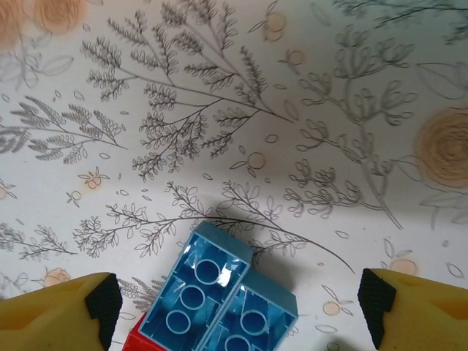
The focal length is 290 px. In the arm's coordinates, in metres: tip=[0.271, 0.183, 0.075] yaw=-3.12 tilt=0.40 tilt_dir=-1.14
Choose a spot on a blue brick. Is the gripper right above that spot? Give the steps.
Blue brick: at (210, 268)
Spot straight below the gripper: (256, 232)
Offset right in the image ≈ -0.022 m
Offset up in the image ≈ -0.015 m
Image right, in the arm's axes = (cos(yaw), sin(yaw)) = (cos(-3.12), sin(-3.12)) = (-1.000, -0.022)
Image up, in the arm's axes = (-sin(yaw), cos(yaw)) = (0.022, -1.000)
Move = offset right × image right + offset up × image up = -0.022 × (-1.000, -0.022) + (-0.015) × (0.022, -1.000) = (0.022, 0.015) m
Goal = tip + move = (0.271, 0.183) + (0.022, 0.015) = (0.293, 0.198) m
Length of the move = √(0.022² + 0.015²) = 0.027 m
Lined up (within 0.02 m)? 0.027 ≥ 0.02, so no
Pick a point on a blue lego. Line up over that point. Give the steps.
Blue lego: at (257, 319)
Spot straight below the gripper: (256, 232)
Offset right in the image ≈ 0.001 m
Offset up in the image ≈ -0.041 m
Image right, in the arm's axes = (cos(yaw), sin(yaw)) = (cos(-3.12), sin(-3.12)) = (-1.000, -0.022)
Image up, in the arm's axes = (-sin(yaw), cos(yaw)) = (0.022, -1.000)
Move = offset right × image right + offset up × image up = 0.001 × (-1.000, -0.022) + (-0.041) × (0.022, -1.000) = (-0.002, 0.041) m
Goal = tip + move = (0.271, 0.183) + (-0.002, 0.041) = (0.269, 0.224) m
Length of the move = √((-0.002)² + 0.041²) = 0.041 m
Lined up before the move (within 0.02 m)? 0.041 ≥ 0.02, so no
